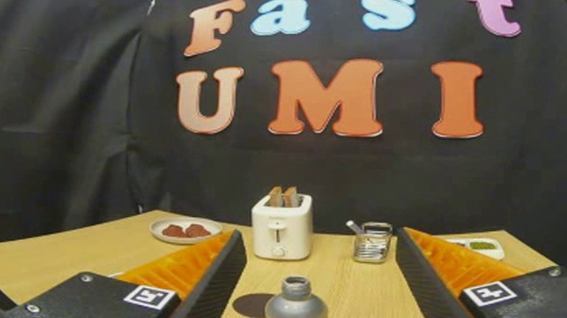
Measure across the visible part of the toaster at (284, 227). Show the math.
True span ≈ 14.2 cm
Edge pixels: (251, 227), (312, 227)
Span in the image = 312 - 251 = 61 px
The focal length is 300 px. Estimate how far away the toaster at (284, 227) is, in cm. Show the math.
Distance = focal length × true span / span in the image = 300 × 14.2 / 61 = 69.8 cm
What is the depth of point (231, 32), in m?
1.073
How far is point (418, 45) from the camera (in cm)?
92.2
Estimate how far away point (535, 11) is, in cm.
82.8
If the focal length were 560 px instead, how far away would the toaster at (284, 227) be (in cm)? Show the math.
Distance = focal length × true span / span in the image = 560 × 14.2 / 61 = 130.4 cm
